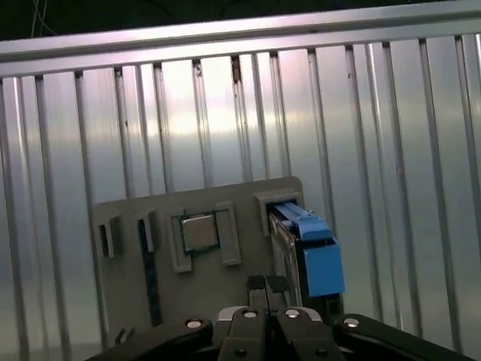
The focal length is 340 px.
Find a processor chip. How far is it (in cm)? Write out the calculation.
Position in the image: (199, 233)
Edges: (196, 214), (202, 249)
Size in pixels = √((202 - 196)² + (249 - 214)²) = 36 px
Physical size ≈ 3.4 cm
Depth = focal length · physical size / size in pixels = 340 · 3.4 / 36 = 32.1 cm
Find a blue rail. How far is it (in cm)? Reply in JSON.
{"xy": [317, 256], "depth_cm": 18.6}
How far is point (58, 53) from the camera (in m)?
0.34
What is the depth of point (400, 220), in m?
0.35
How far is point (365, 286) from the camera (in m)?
0.35
